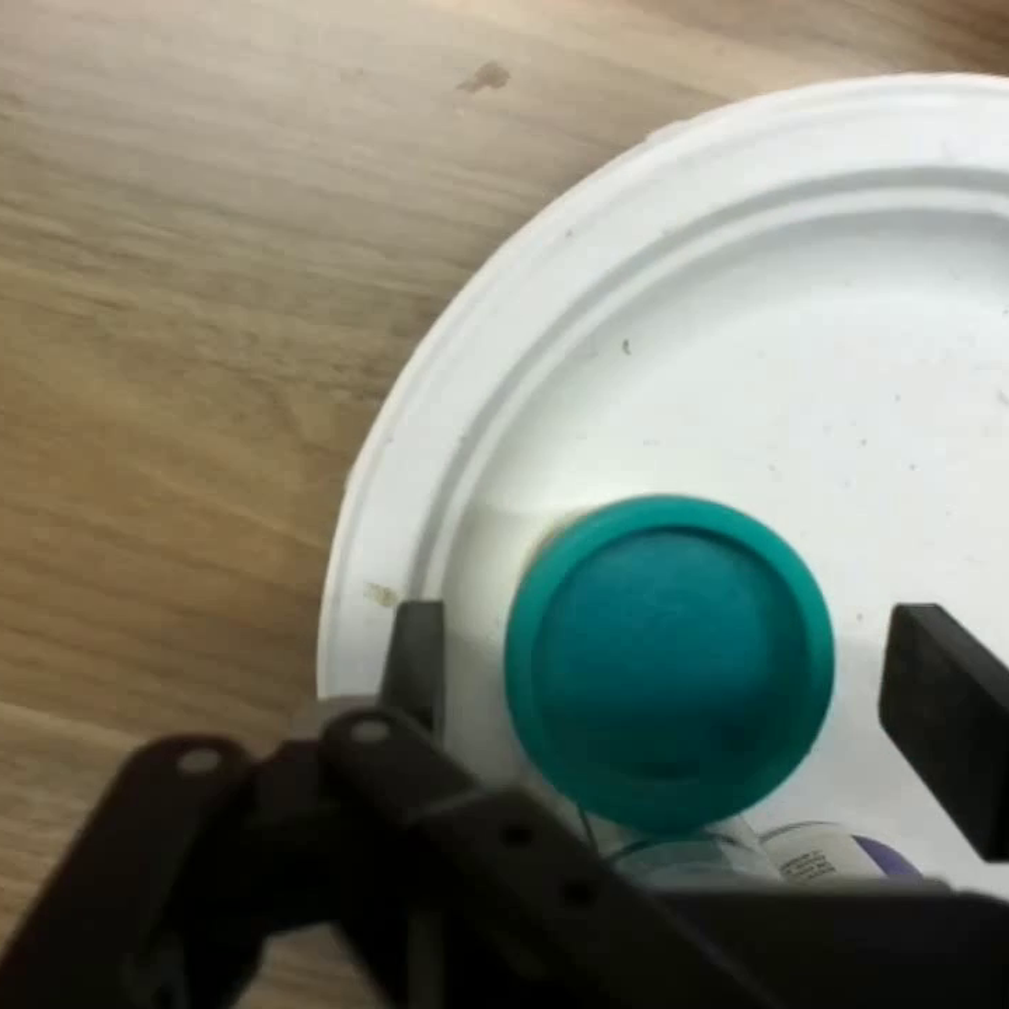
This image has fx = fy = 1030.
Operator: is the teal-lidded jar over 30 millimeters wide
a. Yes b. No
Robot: a
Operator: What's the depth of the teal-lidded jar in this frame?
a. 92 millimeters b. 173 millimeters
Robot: b
